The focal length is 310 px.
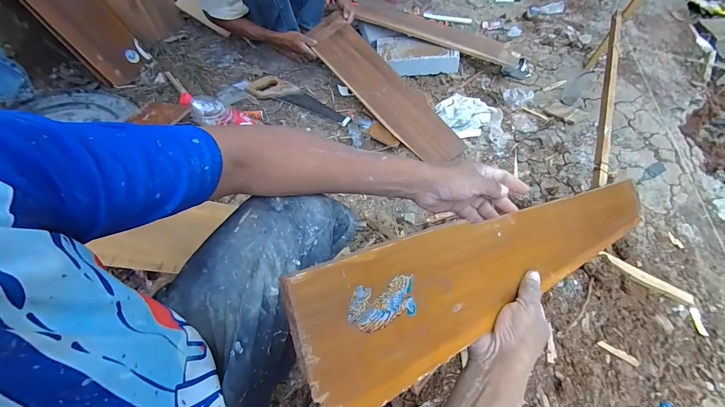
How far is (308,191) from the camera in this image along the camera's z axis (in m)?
0.385

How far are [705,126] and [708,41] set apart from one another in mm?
577

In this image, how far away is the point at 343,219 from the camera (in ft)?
1.511

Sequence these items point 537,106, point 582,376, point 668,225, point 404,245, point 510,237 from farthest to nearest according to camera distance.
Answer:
point 537,106, point 668,225, point 582,376, point 510,237, point 404,245

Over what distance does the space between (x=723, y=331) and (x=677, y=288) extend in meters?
0.124

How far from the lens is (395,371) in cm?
24.9

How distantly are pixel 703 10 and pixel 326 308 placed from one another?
2607 mm

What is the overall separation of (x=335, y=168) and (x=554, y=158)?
0.910 meters

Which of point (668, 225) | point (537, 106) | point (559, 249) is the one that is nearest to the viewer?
point (559, 249)

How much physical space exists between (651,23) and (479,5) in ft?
2.616

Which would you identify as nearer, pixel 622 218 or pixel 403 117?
pixel 622 218

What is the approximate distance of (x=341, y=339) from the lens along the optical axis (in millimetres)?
229

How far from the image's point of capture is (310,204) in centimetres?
39.5

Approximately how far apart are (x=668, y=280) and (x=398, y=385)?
2.905 feet

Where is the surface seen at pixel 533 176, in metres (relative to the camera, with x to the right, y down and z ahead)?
(0.538, -0.083, 0.959)

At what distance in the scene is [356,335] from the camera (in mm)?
236

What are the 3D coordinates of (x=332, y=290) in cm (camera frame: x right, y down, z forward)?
(-2.3, 6.5, 22.9)

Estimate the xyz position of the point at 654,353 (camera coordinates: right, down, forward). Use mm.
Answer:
(604, 310, 633)

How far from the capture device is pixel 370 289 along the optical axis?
9.73 inches

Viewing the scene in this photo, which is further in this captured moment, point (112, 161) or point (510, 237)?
point (510, 237)

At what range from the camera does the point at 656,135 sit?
40.28 inches

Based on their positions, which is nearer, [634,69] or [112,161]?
[112,161]

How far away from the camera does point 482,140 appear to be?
108.5cm
